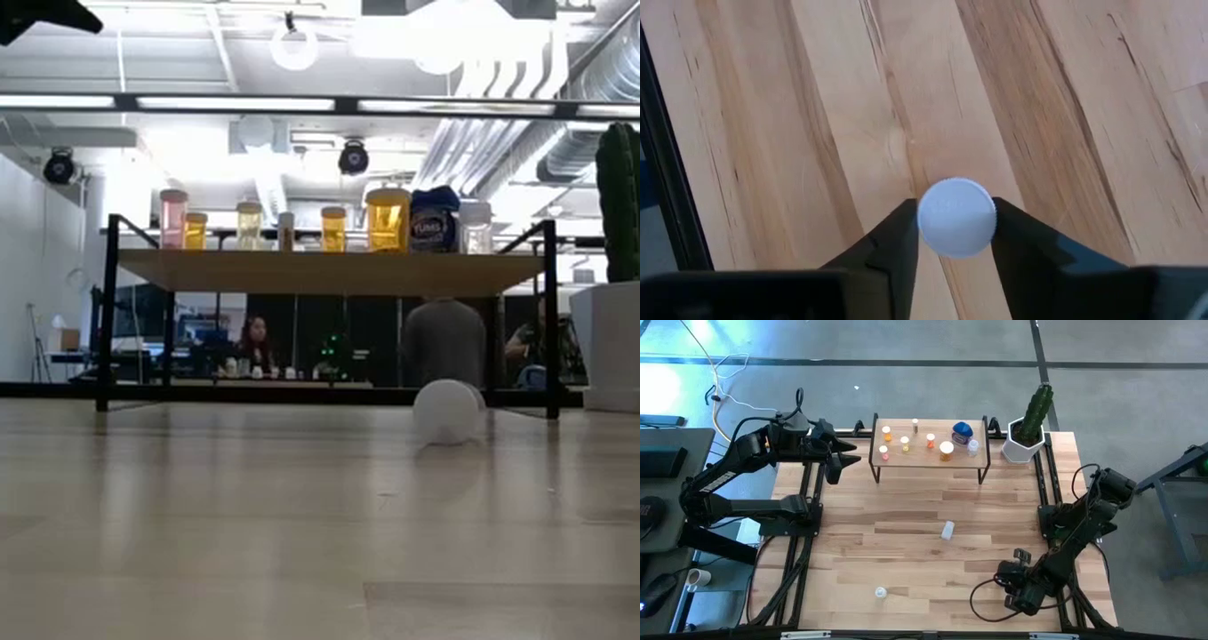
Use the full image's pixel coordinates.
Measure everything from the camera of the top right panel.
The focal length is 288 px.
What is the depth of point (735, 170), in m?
0.168
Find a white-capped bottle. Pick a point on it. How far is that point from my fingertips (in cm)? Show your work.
Where the fingertips would meet: pixel (957, 209), depth: about 10.9 cm
White-capped bottle: pixel (957, 218), depth: about 9.4 cm
Ahead = object depth - fingertip depth = 9.4 - 10.9 = -1.5 cm
Right of the fingertips: about -0.2 cm
Down from the fingertips: about 0.0 cm
Total distance = sqrt(ahead^2 + right^2 + down^2) = sqrt((-1.5)^2 + (-0.2)^2 + 0.0^2) = 1.5 cm
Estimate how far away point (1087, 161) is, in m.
0.150
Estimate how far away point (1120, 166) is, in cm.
14.8
